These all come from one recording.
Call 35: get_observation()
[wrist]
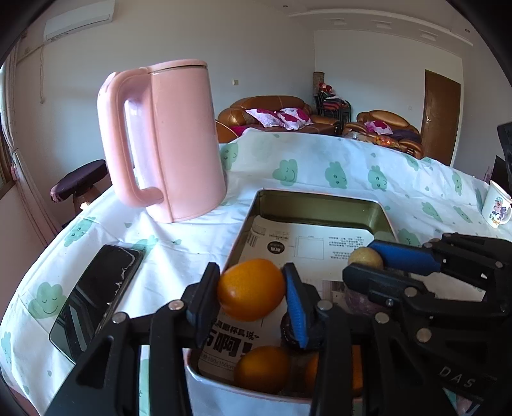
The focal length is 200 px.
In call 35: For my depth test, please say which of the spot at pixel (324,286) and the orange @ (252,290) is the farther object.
spot at pixel (324,286)
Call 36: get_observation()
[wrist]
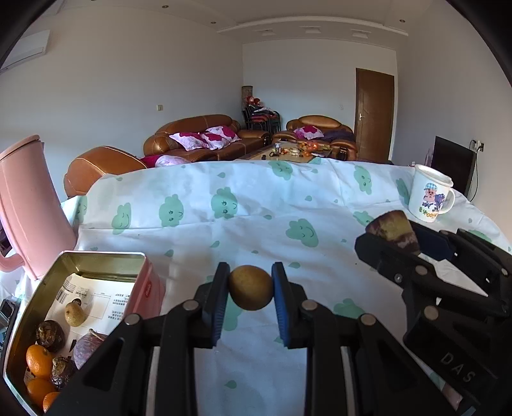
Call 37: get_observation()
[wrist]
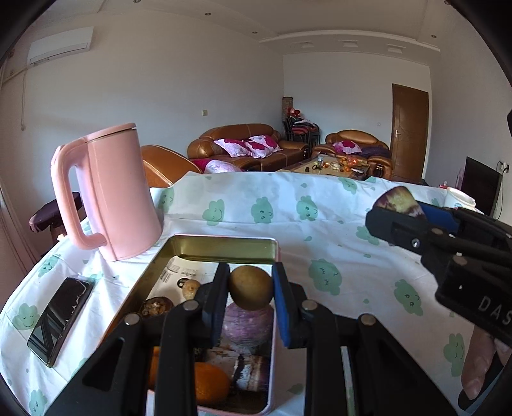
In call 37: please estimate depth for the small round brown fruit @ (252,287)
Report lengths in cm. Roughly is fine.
10
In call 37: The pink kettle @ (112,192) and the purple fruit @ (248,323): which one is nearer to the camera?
purple fruit
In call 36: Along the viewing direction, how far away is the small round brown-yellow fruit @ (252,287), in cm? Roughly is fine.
10
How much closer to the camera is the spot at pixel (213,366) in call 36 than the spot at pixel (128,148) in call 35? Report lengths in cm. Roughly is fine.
4
